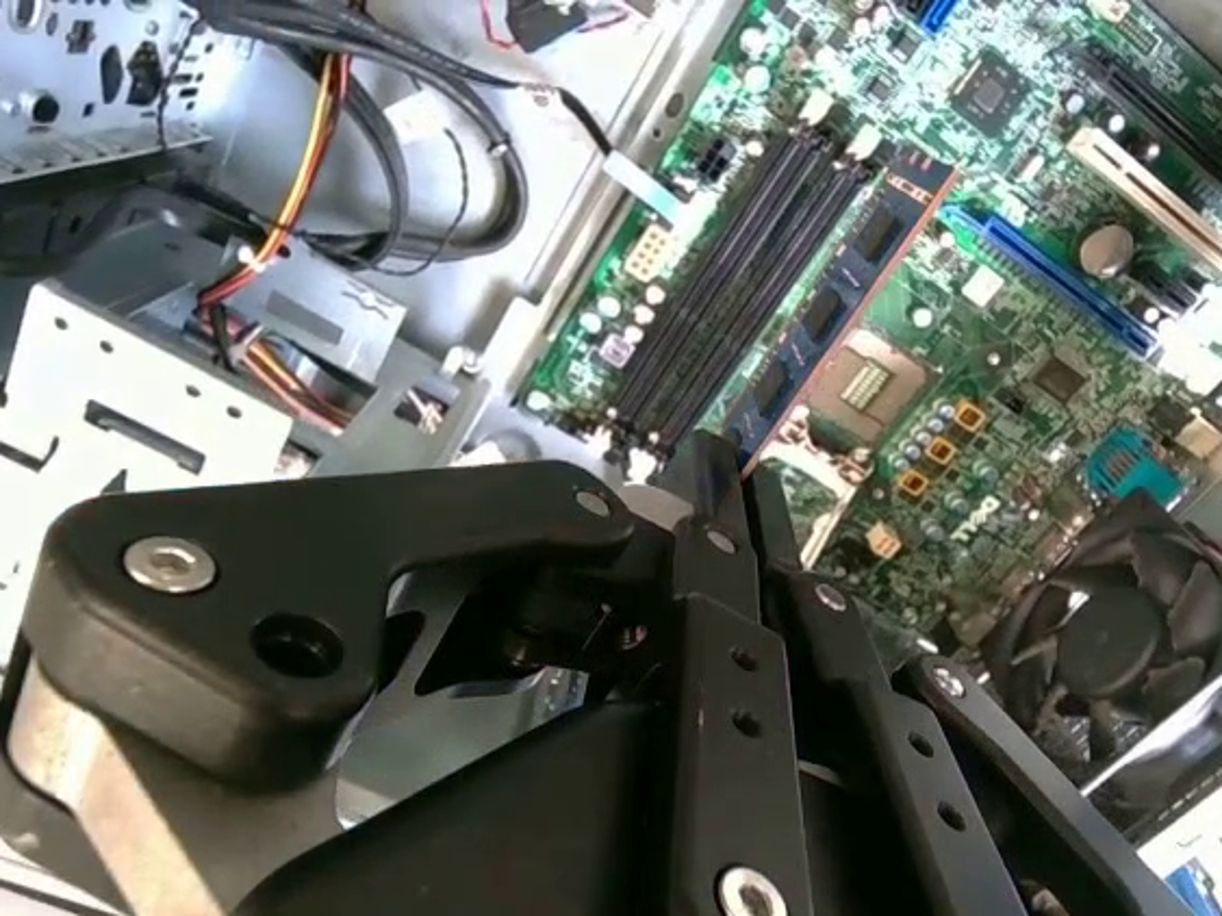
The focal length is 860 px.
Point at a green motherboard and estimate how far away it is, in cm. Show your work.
Pixel: (1127, 229)
Endpoints: (685, 121), (1208, 425)
Span in pixels = sqrt((1208 - 685)^2 + (425 - 121)^2) = 605 px
Actual span: about 23.8 cm
Distance = focal length * actual span / span in pixels = 860 * 23.8 / 605 = 33.8 cm
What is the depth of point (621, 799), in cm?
7.5
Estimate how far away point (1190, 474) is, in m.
0.348
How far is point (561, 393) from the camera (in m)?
0.360
